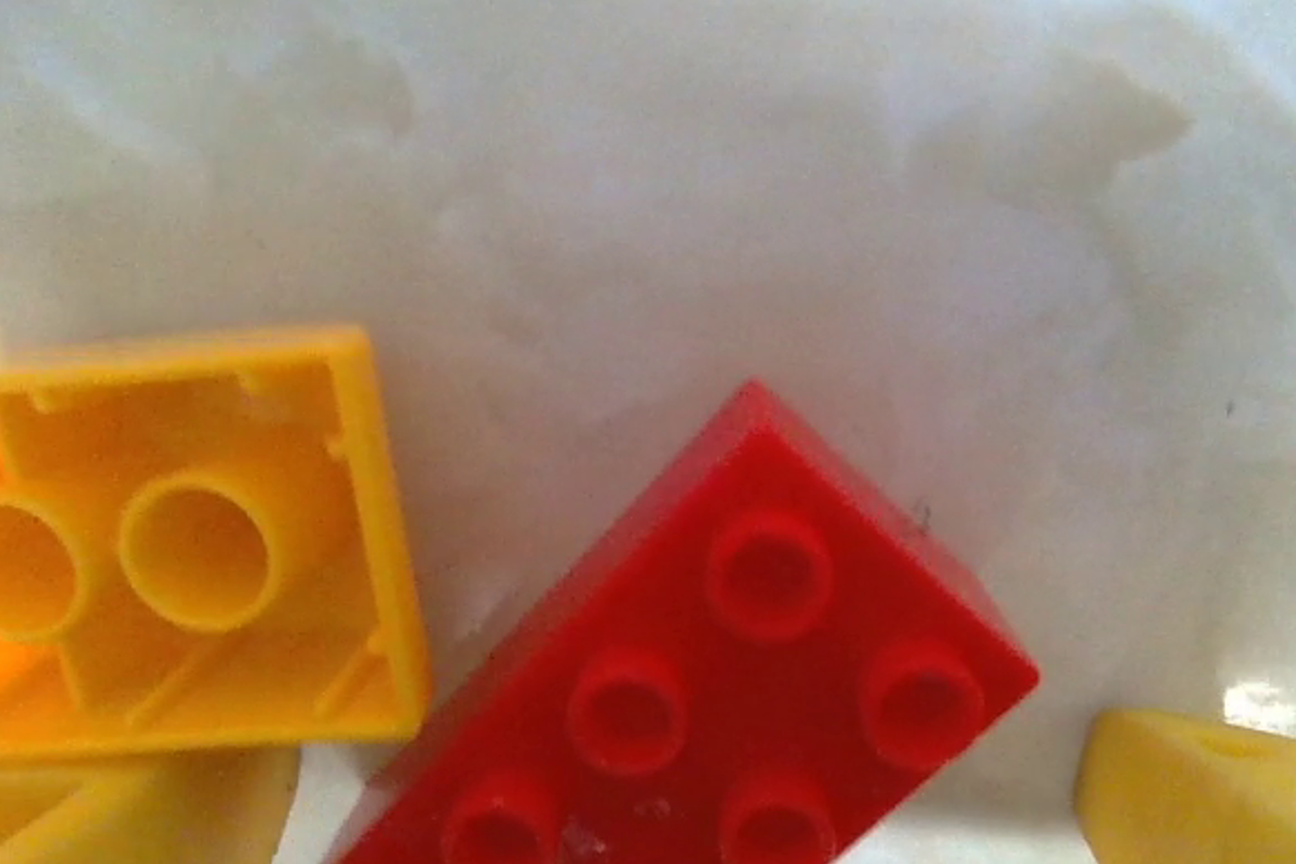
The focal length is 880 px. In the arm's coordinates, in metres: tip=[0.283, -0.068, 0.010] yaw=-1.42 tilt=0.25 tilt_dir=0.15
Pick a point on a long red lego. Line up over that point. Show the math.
Long red lego: at (767, 655)
Where the gripper would land: (691, 736)
Offset right in the picture ≈ 0.006 m
Offset up in the picture ≈ 0.020 m
Picture right, in the arm's axes = (cos(yaw), sin(yaw)) = (cos(-1.42), sin(-1.42)) = (0.150, -0.989)
Picture up, in the arm's axes = (-sin(yaw), cos(yaw)) = (0.989, 0.150)
Move = offset right * picture right + offset up * picture up = 0.006 * (0.150, -0.989) + 0.020 * (0.989, 0.150) = (0.021, -0.003) m
Target = tip + move = (0.283, -0.068) + (0.021, -0.003) = (0.304, -0.071) m
Length of the move = sqrt(0.021^2 + (-0.003)^2) = 0.021 m
Lined up before the move (within 0.02 m)? 0.021 >= 0.02, so no
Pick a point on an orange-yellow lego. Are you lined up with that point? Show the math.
Orange-yellow lego: at (201, 571)
Where the gripper would land: (691, 736)
Offset right in the picture ≈ -0.040 m
Offset up in the picture ≈ 0.025 m
Picture right, in the arm's axes = (cos(yaw), sin(yaw)) = (cos(-1.42), sin(-1.42)) = (0.150, -0.989)
Picture up, in the arm's axes = (-sin(yaw), cos(yaw)) = (0.989, 0.150)
Move = offset right * picture right + offset up * picture up = -0.040 * (0.150, -0.989) + 0.025 * (0.989, 0.150) = (0.019, 0.043) m
Target = tip + move = (0.283, -0.068) + (0.019, 0.043) = (0.302, -0.025) m
Length of the move = sqrt(0.019^2 + 0.043^2) = 0.047 m
Lined up (within 0.02 m)? 0.047 >= 0.02, so no
